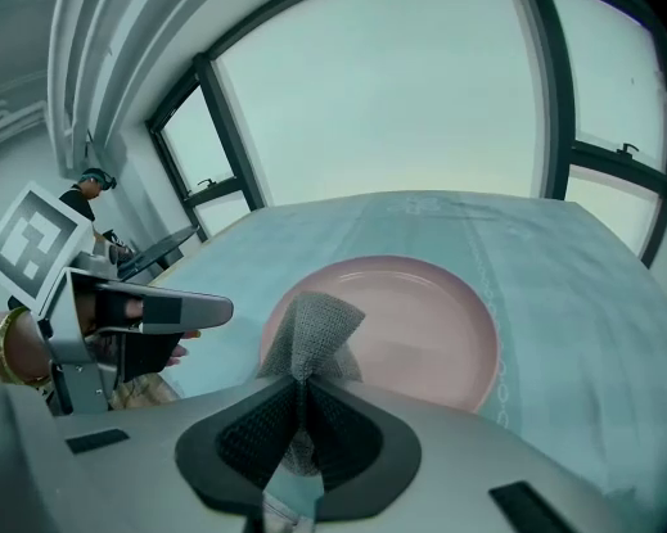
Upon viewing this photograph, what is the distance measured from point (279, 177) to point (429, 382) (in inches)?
49.71

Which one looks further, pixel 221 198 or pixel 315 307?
pixel 221 198

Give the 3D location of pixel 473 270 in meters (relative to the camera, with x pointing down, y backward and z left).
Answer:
(0.003, -0.280, -0.220)

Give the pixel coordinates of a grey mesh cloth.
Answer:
(312,328)

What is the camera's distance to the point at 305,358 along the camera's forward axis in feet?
0.33

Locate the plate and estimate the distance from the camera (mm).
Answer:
(411, 325), 222 mm

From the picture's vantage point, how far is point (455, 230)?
1.263 feet

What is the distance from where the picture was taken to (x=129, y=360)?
10.4 cm

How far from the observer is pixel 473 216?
42.1cm

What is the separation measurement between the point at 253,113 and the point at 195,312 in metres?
1.28

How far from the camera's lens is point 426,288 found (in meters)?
0.25

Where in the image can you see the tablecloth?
(612, 325)

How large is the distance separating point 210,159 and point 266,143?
23.34 inches

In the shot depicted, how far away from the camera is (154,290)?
10.6 cm

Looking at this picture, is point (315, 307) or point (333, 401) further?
point (315, 307)

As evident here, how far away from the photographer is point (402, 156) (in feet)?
2.72

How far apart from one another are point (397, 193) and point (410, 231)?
1.018 feet

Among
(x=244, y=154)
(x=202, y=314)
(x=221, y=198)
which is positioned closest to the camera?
(x=202, y=314)

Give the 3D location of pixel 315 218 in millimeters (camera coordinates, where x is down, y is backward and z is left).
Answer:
(-149, -599, 54)

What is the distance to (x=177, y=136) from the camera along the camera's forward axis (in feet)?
3.86
